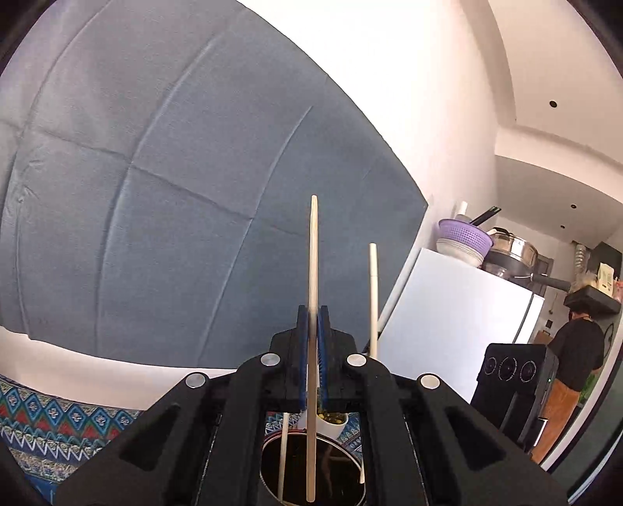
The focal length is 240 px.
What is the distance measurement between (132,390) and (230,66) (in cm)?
57.0

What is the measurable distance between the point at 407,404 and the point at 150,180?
0.335 meters

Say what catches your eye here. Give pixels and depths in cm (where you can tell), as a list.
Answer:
- person [572,357]
- pale wooden chopstick [312,272]
- white fridge [460,318]: 67.1 cm
- blue-grey backdrop [155,194]: 26.0 cm
- dark metal-rimmed cup [338,467]
- patterned blue tablecloth [46,420]

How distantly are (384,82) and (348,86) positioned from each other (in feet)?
0.447

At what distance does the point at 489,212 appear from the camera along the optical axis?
0.615 meters

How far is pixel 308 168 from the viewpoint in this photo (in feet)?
1.337

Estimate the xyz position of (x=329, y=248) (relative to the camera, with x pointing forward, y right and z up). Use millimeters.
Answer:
(507, 39, 11)

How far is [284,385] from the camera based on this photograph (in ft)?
0.231

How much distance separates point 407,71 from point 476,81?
3.013 feet

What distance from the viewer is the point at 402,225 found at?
2.268ft

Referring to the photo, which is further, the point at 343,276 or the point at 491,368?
the point at 343,276

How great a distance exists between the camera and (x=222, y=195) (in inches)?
12.83

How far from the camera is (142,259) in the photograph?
0.896ft

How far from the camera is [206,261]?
1.117ft

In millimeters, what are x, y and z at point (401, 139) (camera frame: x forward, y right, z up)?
(557, 240, 302)

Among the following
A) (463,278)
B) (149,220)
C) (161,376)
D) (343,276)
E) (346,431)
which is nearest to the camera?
(149,220)

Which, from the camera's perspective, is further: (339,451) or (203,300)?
(203,300)

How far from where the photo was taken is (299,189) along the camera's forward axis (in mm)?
410
